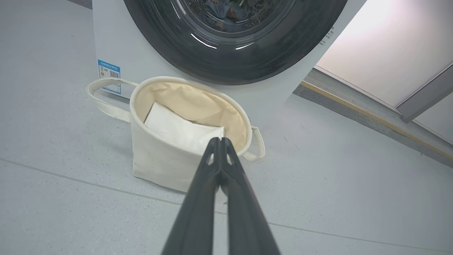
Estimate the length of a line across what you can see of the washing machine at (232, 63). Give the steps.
Physical span ≈ 65.6 cm
Edge pixels: (96, 63), (316, 63)
Apparent span = 316 - 96 = 220 px
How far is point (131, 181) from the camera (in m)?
0.475
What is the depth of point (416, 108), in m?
1.703
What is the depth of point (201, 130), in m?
0.591
